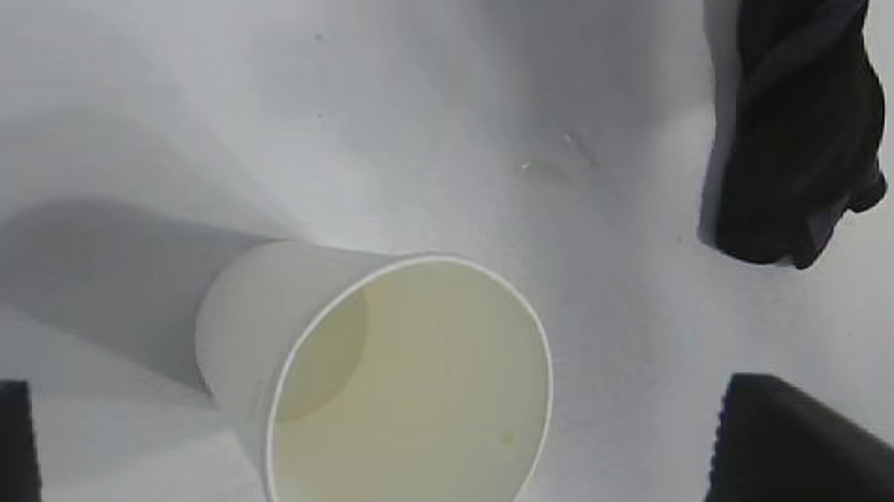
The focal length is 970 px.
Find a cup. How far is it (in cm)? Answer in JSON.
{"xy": [381, 384], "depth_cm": 26.4}
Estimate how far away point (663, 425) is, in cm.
34.2
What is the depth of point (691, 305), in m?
0.340
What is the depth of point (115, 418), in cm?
24.7
